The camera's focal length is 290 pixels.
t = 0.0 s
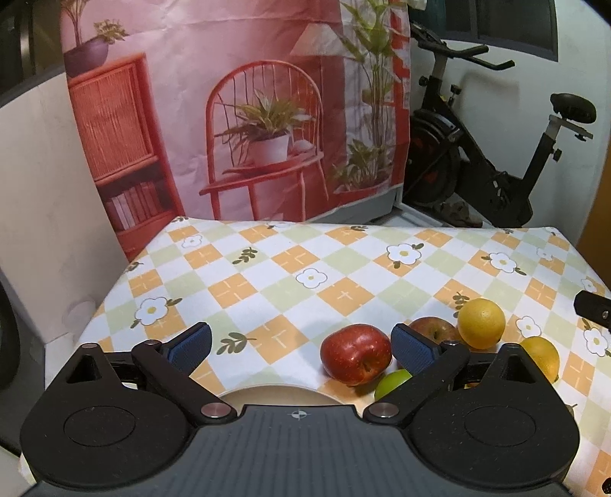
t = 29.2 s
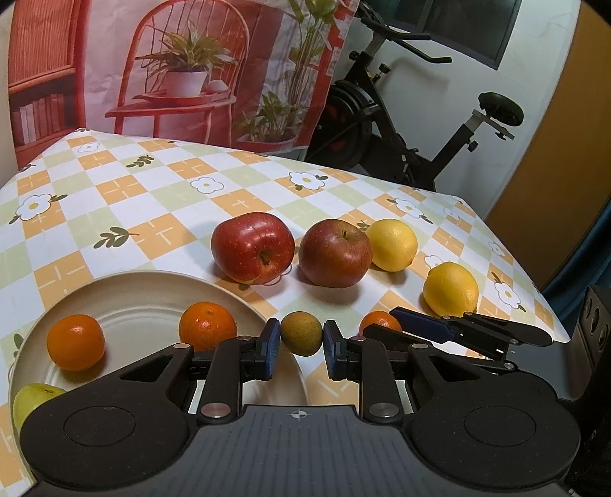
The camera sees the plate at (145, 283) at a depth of 8 inches.
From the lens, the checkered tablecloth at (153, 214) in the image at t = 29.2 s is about 11 inches away.
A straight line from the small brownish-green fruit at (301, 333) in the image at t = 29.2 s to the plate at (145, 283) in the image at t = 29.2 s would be 5 inches long.
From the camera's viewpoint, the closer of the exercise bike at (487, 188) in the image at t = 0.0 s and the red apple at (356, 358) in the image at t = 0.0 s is the red apple.
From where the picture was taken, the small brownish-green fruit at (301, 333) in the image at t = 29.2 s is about 6 inches away.
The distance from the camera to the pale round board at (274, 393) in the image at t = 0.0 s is 10 inches.
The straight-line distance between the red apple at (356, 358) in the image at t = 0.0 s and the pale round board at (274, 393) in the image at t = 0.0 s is 3 inches.
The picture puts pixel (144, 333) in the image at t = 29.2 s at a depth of 7 inches.
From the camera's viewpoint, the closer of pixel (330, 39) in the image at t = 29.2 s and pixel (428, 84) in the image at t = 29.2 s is pixel (330, 39) in the image at t = 29.2 s.
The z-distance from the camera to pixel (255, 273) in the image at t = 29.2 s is 9 inches.
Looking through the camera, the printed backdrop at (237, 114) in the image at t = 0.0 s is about 29 inches away.
